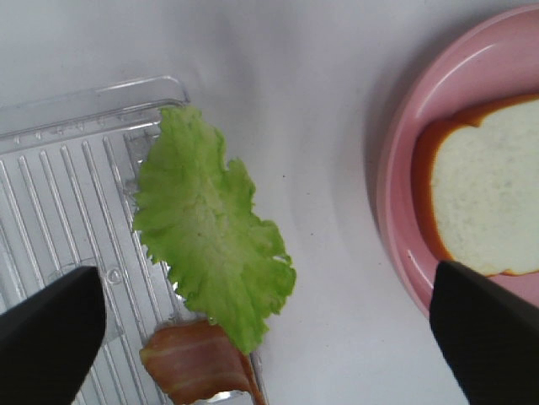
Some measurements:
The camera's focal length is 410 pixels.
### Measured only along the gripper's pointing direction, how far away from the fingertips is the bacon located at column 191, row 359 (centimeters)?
9 cm

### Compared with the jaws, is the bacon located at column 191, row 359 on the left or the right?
left

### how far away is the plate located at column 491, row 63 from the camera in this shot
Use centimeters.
25 cm

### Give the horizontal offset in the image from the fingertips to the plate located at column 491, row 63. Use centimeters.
right 13 cm

